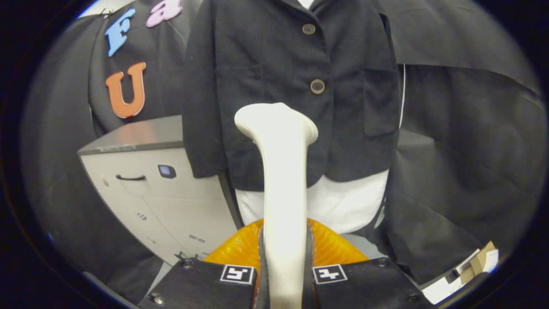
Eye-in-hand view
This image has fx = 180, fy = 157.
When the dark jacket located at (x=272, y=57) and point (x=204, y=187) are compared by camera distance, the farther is point (x=204, y=187).
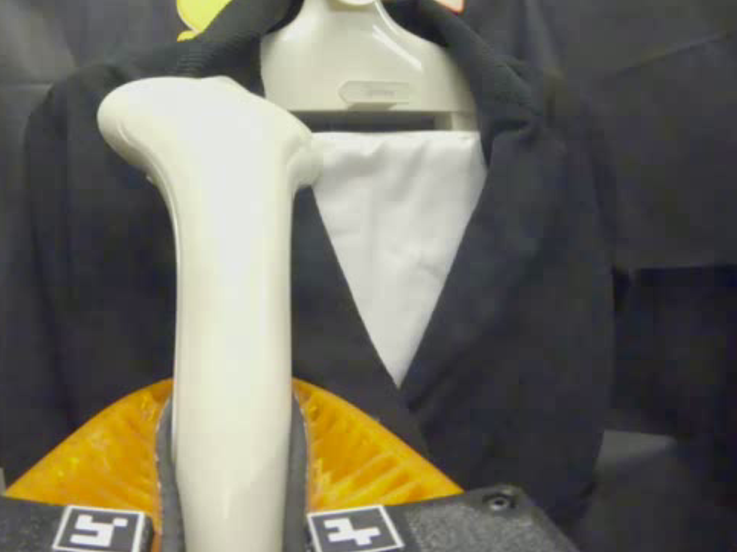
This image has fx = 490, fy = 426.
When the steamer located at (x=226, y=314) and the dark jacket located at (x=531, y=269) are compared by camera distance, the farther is the dark jacket.
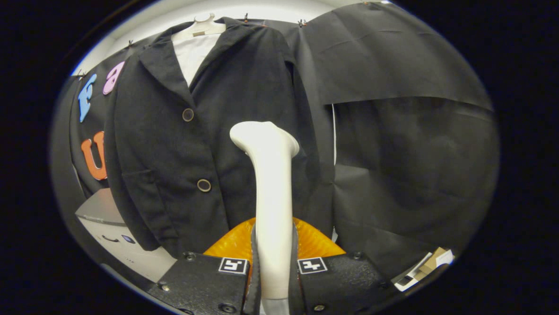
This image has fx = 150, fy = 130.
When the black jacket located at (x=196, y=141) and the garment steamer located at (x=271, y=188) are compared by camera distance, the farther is the black jacket.
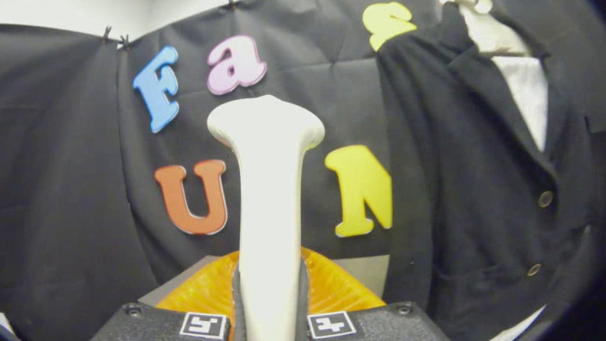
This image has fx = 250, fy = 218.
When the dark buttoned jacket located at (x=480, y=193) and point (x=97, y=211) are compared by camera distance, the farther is point (x=97, y=211).
